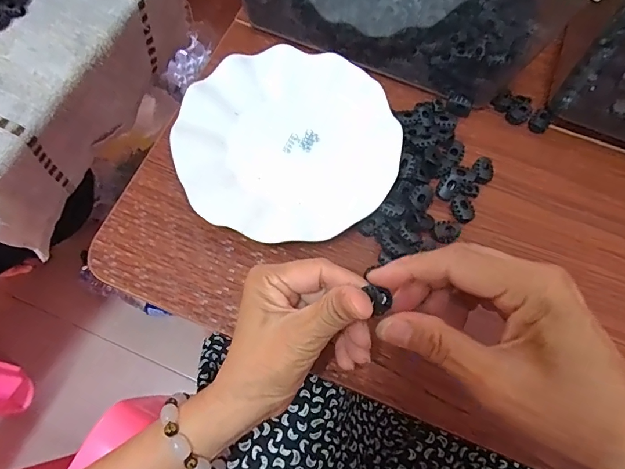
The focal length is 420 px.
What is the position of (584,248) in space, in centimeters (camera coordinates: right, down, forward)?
(22.4, 1.2, 36.1)

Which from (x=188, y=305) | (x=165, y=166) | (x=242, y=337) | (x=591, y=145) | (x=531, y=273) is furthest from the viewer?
(x=591, y=145)

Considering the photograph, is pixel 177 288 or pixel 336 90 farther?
pixel 336 90

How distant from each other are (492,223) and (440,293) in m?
0.14

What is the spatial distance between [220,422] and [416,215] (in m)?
0.21

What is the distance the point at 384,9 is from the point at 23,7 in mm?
378

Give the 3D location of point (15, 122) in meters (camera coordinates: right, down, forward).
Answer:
(-0.281, -0.106, 0.383)

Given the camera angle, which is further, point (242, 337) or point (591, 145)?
point (591, 145)

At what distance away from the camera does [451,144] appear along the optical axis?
37.4cm

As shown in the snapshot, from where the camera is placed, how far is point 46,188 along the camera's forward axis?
0.44 meters

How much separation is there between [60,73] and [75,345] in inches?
21.79

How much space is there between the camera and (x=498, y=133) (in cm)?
39.3

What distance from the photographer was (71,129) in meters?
0.46

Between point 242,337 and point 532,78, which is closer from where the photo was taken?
point 242,337

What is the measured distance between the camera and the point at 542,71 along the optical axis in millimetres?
421

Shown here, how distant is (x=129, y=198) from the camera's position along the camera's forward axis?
0.34 m

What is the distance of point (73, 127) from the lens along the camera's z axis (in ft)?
1.52

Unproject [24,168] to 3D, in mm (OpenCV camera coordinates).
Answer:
(-284, -65, 398)

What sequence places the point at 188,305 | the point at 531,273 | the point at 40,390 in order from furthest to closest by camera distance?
the point at 40,390
the point at 188,305
the point at 531,273

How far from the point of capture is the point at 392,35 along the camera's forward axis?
0.38 m

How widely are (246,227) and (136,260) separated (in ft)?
0.30

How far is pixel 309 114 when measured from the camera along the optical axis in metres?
0.38

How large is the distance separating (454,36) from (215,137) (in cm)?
21.9
